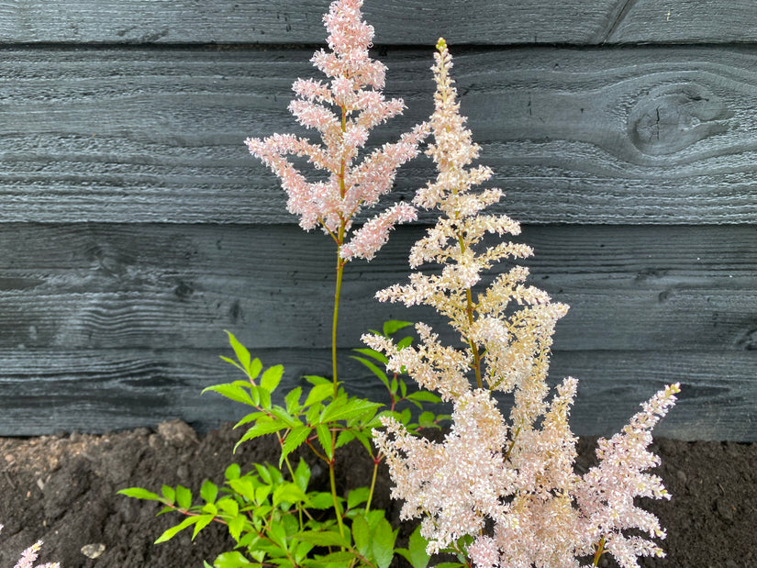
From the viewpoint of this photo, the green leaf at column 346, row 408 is 43.8 cm away.
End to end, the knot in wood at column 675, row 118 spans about 9.3 cm.
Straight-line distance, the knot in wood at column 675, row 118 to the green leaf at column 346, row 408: 41.2 cm.
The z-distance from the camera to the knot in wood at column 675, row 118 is 58.7 cm.
